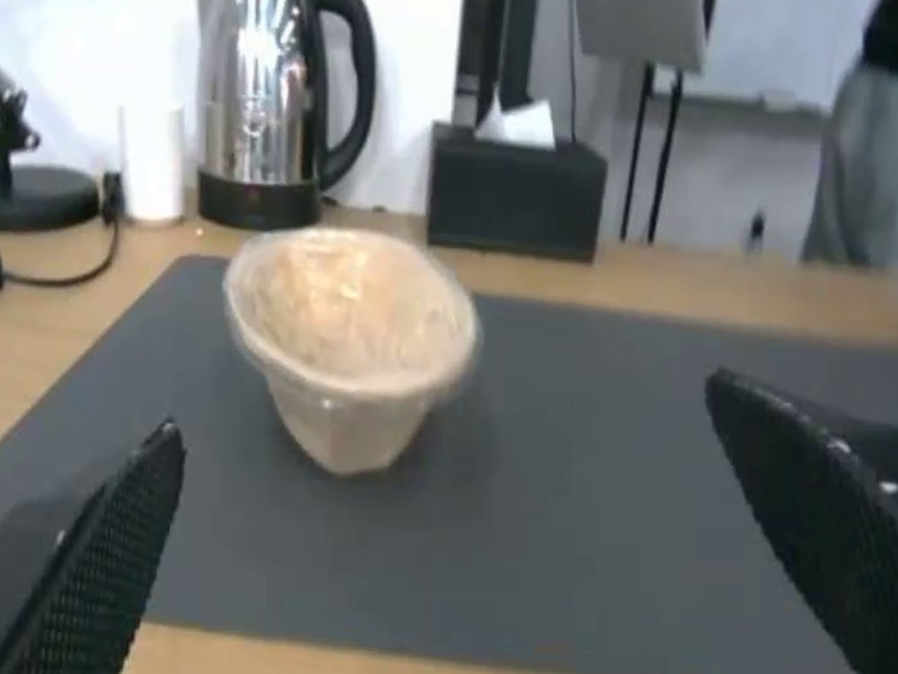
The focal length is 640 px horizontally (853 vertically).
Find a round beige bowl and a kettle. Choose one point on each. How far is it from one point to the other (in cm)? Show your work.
Round beige bowl: pixel (360, 329), depth ≈ 44.8 cm
Kettle: pixel (269, 163), depth ≈ 70.6 cm
Gap across the image ≈ 18.4 cm
Depth gap = 70.6 − 44.8 = 25.8 cm
Straight-line distance = √(gap across the image² + depth gap²) = √(18.4² + 25.8²) = 31.7 cm
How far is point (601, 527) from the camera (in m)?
0.339
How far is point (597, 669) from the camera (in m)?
0.263
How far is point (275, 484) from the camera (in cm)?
34.9
